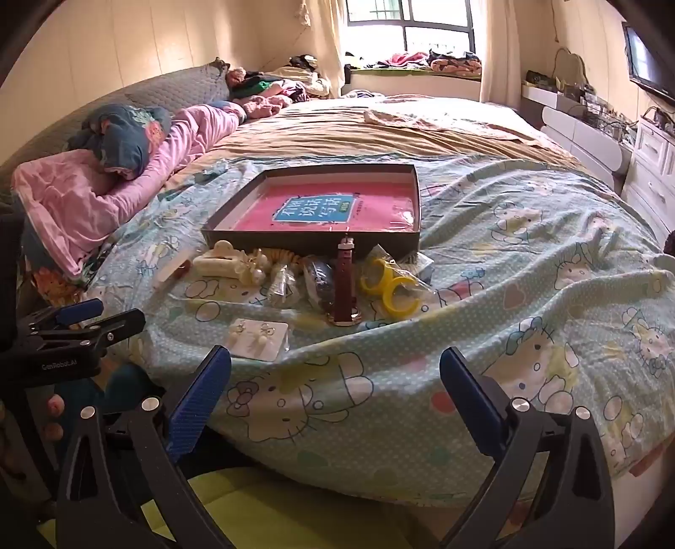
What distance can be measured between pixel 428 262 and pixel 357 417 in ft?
0.57

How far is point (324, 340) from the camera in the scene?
0.23 meters

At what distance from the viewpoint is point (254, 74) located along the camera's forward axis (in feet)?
5.67

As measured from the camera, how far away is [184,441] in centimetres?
6.4

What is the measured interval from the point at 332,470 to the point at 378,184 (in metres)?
0.44

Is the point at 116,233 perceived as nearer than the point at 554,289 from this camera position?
No

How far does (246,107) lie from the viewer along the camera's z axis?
1.41 meters

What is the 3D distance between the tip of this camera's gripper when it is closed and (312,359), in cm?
9.0

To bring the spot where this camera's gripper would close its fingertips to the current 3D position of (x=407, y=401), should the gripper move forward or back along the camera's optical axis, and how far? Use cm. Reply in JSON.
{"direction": "forward", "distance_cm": 4.1}

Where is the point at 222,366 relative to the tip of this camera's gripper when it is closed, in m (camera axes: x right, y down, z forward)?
(-0.051, 0.003, -0.027)

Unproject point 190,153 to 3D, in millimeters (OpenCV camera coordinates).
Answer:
(-607, -525, 876)

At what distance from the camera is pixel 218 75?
1528mm

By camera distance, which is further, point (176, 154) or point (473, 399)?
point (176, 154)

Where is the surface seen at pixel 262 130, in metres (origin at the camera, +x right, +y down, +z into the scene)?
(-0.340, -0.686, 1.035)

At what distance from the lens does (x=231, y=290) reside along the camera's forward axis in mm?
295

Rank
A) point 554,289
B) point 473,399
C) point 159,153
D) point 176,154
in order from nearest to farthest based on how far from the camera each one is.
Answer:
point 473,399 → point 554,289 → point 159,153 → point 176,154

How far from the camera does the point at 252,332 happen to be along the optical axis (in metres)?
0.23

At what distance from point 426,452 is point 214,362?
0.16 metres

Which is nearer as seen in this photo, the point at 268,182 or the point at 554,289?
the point at 554,289

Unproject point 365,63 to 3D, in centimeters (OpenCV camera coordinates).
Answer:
(34.7, -247.1, 222.2)

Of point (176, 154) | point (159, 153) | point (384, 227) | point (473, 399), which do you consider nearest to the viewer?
point (473, 399)

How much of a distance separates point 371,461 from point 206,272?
0.29 m

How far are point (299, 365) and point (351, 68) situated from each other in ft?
10.23

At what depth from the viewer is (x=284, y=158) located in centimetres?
64.8

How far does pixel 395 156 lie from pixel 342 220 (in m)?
0.29

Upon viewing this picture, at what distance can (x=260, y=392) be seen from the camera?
0.686 ft

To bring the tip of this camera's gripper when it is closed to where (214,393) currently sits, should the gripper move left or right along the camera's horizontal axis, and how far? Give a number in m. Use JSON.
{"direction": "left", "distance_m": 0.051}
